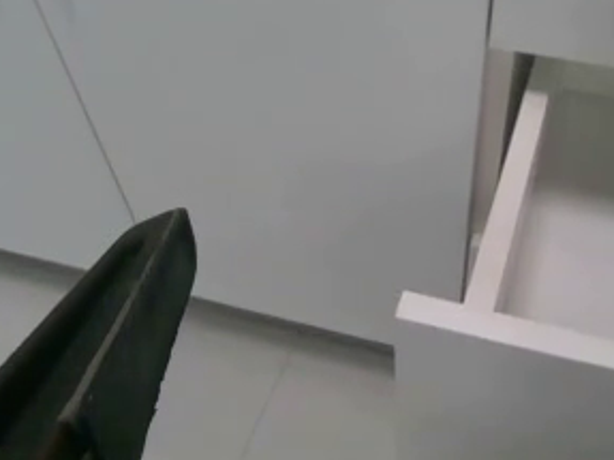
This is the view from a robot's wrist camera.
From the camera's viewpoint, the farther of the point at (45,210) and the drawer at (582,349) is the point at (45,210).
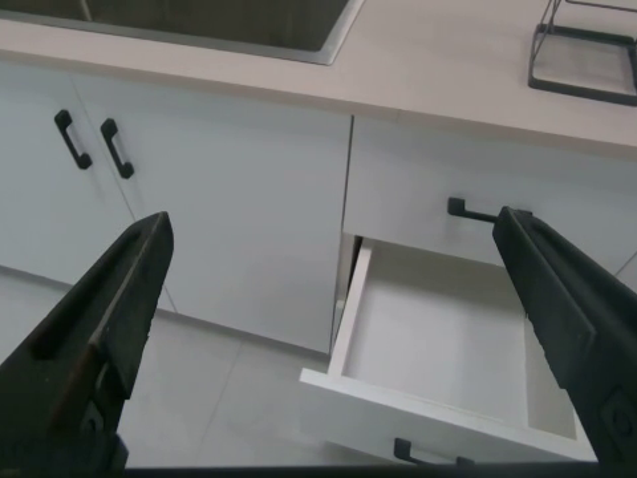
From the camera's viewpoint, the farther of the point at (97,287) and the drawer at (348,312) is the drawer at (348,312).
